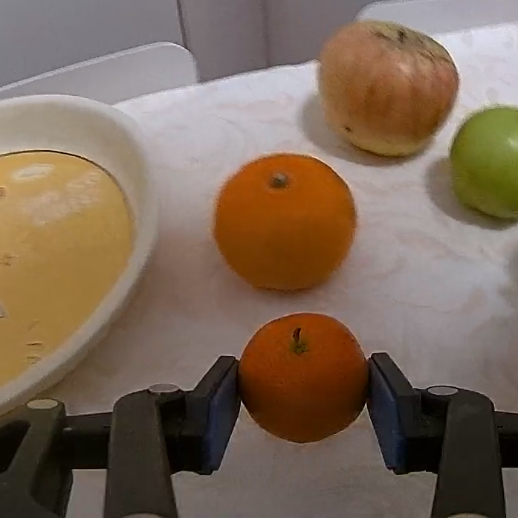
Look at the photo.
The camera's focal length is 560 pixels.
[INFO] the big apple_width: 0.069 meters
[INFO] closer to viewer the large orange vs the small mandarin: the small mandarin
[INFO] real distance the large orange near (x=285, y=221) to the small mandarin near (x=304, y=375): 0.085 meters
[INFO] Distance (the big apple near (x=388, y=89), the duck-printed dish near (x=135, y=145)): 0.120 meters
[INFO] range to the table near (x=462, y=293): 0.228 meters
